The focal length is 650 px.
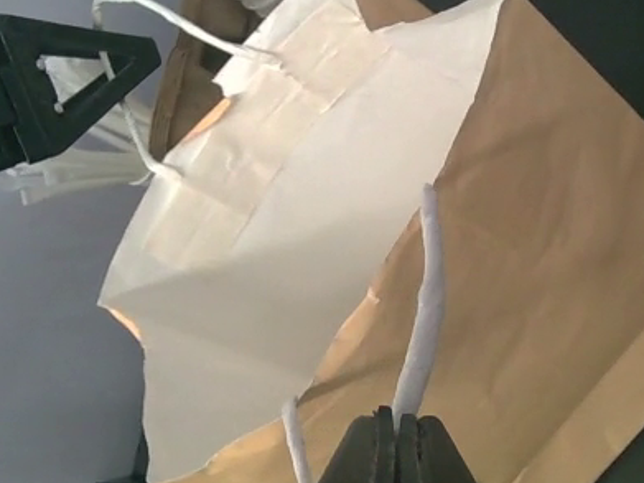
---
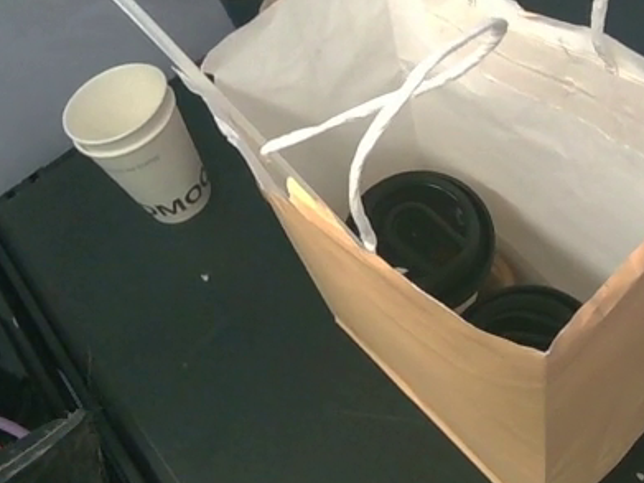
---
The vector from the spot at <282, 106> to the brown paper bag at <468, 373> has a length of 17.4 cm.
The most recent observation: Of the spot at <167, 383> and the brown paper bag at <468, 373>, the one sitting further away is the spot at <167, 383>.
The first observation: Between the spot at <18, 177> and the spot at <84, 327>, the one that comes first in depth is the spot at <18, 177>.
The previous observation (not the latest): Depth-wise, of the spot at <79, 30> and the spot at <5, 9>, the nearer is the spot at <79, 30>.
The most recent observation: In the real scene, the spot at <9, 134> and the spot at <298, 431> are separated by 49.2 cm, point to point.
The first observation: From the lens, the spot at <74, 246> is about 77.4 cm away.
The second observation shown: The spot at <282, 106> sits 33.6 cm from the camera.
